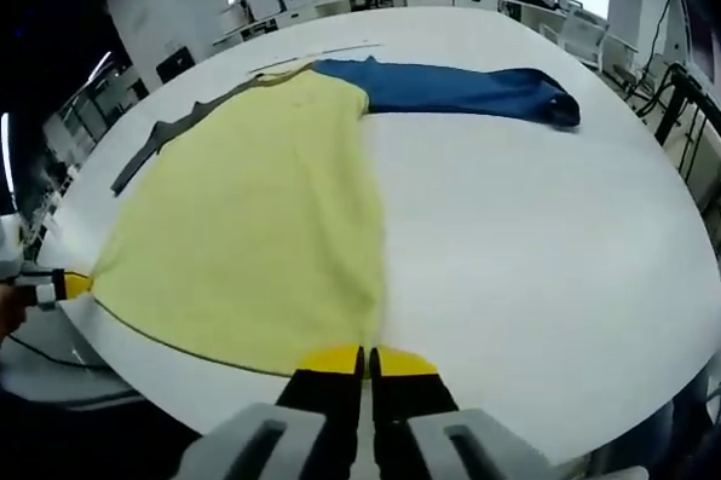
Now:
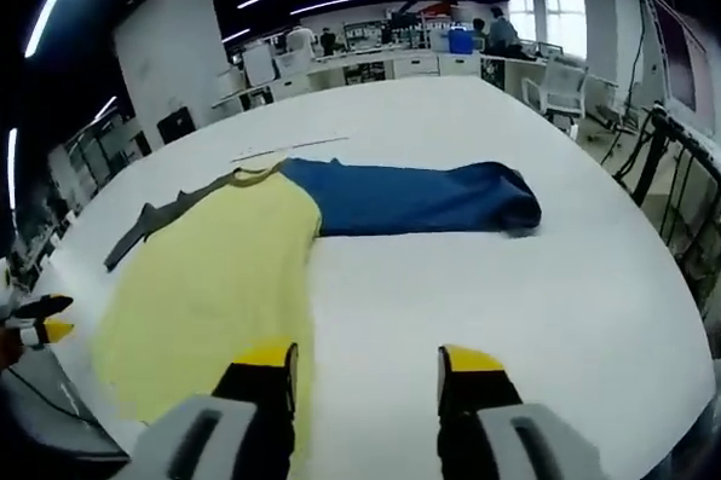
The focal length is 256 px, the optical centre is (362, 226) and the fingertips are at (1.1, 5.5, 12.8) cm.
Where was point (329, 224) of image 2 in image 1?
[377, 102]
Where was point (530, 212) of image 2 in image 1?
[571, 109]
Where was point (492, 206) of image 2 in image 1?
[536, 101]
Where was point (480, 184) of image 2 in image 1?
[522, 85]
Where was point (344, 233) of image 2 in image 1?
[392, 110]
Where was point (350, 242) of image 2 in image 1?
[399, 117]
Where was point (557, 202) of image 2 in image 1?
[588, 114]
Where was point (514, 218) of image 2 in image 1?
[558, 112]
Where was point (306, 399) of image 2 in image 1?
[379, 276]
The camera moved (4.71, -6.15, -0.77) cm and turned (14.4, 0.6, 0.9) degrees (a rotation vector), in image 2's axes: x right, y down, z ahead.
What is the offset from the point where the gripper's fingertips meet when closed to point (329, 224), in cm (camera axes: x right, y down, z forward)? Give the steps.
Match in image 1: (377, 102)
Lens distortion: too large to triangulate
Depth by eye ≈ 27.8 cm
Right of the camera = (x - centre x) · depth / focal length = (329 - 362) · 27.8 / 256 = -3.6 cm
Down from the camera = (y - centre y) · depth / focal length = (224 - 226) · 27.8 / 256 = -0.2 cm
From the fingertips = (right, down, depth) - fingertips = (-3.6, -0.2, 27.8) - (1.1, 5.5, 12.8) = (-4.7, -5.7, 15.0) cm
Is that point where the fingertips would close? no
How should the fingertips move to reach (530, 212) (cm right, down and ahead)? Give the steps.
Match in image 1: (571, 109)
Lens distortion: too large to triangulate
Depth by eye ≈ 21.6 cm
Right of the camera ≈ 16.8 cm
Down from the camera ≈ -1.4 cm
From the fingertips = (right, down, depth) - fingertips = (16.8, -1.4, 21.6) - (1.1, 5.5, 12.8) = (15.7, -6.9, 8.8) cm
Is that point where the fingertips would close? no
